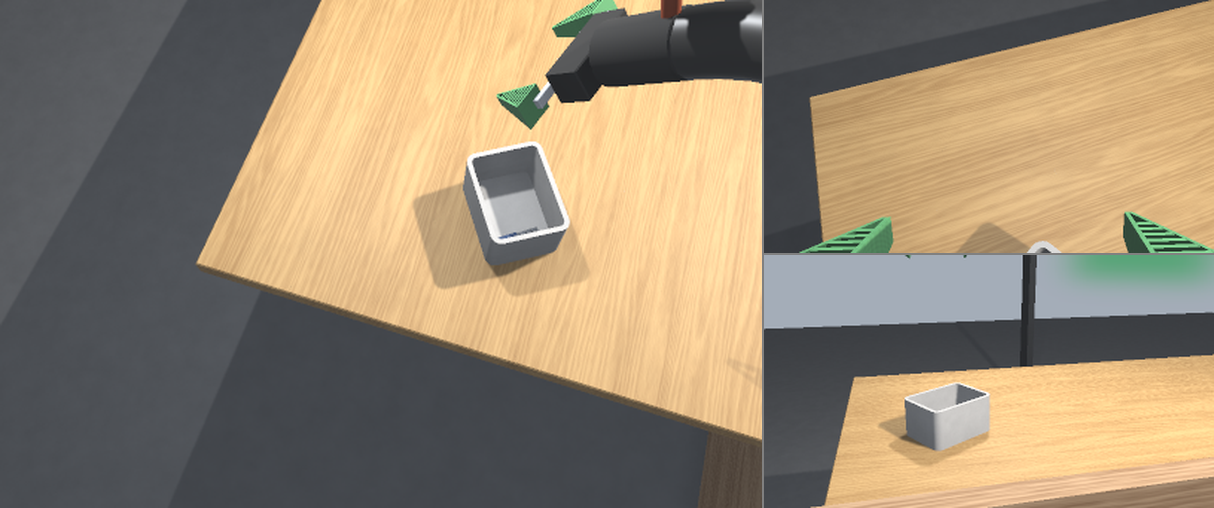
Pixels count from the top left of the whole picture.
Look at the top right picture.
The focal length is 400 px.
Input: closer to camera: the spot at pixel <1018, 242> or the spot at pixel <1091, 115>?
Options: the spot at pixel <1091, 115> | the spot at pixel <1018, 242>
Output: the spot at pixel <1018, 242>
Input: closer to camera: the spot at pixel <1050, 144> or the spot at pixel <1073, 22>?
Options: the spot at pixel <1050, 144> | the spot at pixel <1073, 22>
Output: the spot at pixel <1050, 144>
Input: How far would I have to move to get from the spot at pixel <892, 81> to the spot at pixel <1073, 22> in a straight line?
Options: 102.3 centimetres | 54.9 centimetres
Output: 102.3 centimetres
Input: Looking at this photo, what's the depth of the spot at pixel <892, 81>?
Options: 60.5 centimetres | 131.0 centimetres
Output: 60.5 centimetres
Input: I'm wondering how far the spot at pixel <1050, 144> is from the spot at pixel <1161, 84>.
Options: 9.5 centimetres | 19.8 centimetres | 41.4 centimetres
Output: 19.8 centimetres
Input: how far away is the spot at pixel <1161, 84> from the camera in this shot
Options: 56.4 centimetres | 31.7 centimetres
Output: 56.4 centimetres
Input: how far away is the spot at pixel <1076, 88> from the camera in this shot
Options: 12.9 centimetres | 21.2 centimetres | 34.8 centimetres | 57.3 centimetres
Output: 57.3 centimetres
